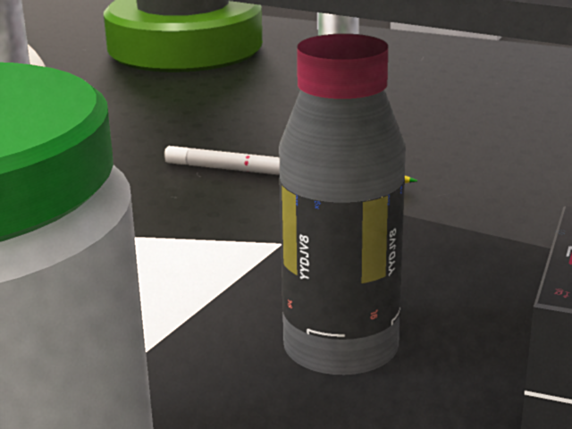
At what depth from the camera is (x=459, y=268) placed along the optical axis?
1.403 ft

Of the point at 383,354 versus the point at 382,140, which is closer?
the point at 382,140

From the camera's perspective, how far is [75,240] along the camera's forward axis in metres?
0.178

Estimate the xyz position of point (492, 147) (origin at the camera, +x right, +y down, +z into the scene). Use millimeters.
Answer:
(118, -38, 570)

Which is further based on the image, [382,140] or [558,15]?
[382,140]

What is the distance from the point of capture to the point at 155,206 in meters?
0.507

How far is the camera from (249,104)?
0.643 meters

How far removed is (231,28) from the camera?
702 mm

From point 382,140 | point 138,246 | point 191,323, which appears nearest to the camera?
point 382,140

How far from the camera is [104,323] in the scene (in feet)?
0.618

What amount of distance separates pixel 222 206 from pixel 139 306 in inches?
11.83

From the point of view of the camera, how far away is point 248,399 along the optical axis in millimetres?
347

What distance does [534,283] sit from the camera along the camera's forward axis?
1.361 ft

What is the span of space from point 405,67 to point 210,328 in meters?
0.368

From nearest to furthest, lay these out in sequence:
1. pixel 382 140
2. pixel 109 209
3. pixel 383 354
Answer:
pixel 109 209 → pixel 382 140 → pixel 383 354

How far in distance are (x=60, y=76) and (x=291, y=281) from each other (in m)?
0.165

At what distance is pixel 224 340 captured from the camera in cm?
38.0

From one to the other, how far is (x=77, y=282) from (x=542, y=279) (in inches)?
5.73

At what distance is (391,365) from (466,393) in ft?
0.100

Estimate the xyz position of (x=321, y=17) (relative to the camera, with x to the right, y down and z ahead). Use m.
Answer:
(0.016, -0.088, 0.447)

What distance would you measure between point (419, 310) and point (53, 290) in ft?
0.796

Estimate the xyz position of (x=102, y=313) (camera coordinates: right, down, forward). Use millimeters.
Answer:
(-34, 18, 187)
